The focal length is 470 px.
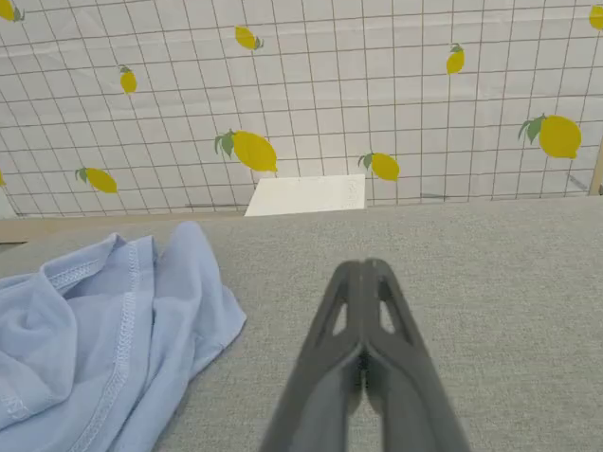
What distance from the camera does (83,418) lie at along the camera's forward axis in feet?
0.669

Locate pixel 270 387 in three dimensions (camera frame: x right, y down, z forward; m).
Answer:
(-0.017, 0.091, 0.260)

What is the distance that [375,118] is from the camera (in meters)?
0.870

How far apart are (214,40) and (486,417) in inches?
30.44

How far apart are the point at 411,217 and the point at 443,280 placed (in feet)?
0.309

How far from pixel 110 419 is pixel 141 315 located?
68 mm

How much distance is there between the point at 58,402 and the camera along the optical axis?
20.1 centimetres

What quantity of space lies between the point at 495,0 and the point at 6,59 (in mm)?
865

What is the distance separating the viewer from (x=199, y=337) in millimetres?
276

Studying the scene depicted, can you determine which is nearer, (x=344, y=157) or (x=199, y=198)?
(x=344, y=157)

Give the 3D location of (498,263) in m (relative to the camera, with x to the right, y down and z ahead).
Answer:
(0.143, 0.027, 0.324)

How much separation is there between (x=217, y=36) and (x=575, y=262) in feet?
2.316

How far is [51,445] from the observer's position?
0.187m

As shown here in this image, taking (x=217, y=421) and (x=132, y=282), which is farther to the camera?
(x=132, y=282)

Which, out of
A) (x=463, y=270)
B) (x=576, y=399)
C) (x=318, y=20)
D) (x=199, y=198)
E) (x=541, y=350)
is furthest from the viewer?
(x=199, y=198)

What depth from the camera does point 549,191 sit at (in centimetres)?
90.5

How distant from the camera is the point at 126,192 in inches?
40.57

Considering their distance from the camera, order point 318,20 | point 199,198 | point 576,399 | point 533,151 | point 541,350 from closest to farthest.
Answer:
point 576,399 → point 541,350 → point 318,20 → point 533,151 → point 199,198

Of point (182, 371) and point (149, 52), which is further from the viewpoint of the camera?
point (149, 52)

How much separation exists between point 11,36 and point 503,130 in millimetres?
904

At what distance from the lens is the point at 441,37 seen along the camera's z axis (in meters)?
0.775

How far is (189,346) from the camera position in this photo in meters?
0.265

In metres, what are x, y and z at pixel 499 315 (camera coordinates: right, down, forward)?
(0.125, 0.056, 0.280)
